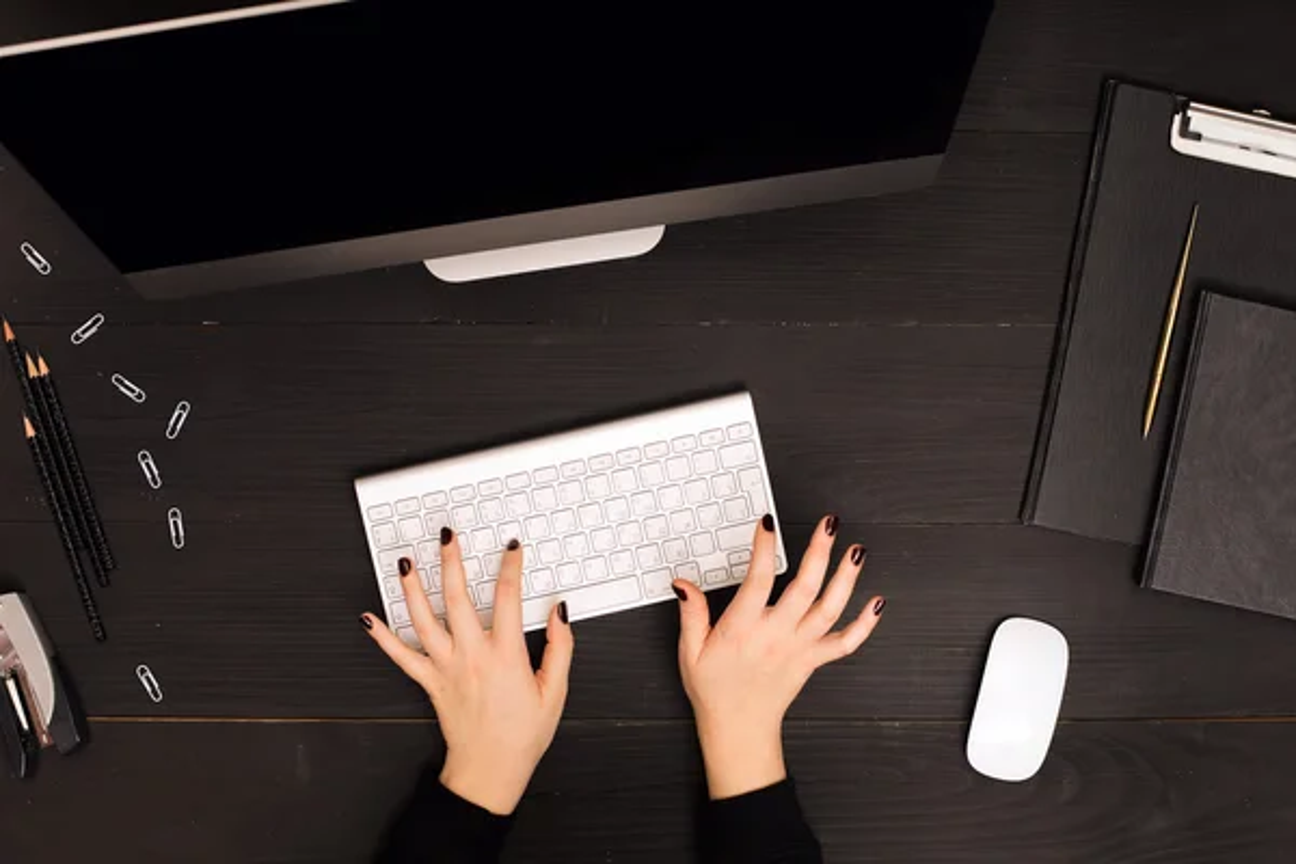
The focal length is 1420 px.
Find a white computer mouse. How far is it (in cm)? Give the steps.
Position in the image: (1018, 700)
Edges: (999, 778), (1035, 621)
Size in the image = √((1035 − 999)² + (778 − 621)²) = 161 px
Physical size ≈ 11.4 cm
Depth = focal length × physical size / size in the image = 1420 × 11.4 / 161 = 100.5 cm
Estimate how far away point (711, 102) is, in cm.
84.8
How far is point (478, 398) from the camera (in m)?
1.016
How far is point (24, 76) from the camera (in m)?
0.727
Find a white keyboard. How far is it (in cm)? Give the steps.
Position in the image: (582, 515)
Edges: (370, 545), (767, 484)
Size in the image = √((767 − 370)² + (545 − 484)²) = 402 px
Physical size ≈ 28.1 cm
Depth = focal length × physical size / size in the image = 1420 × 28.1 / 402 = 99.3 cm
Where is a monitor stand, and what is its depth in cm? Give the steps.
Position in the image: (545, 255)
Edges: (428, 271), (659, 238)
Size in the image = √((659 − 428)² + (271 − 238)²) = 233 px
Physical size ≈ 16.2 cm
Depth = focal length × physical size / size in the image = 1420 × 16.2 / 233 = 98.7 cm
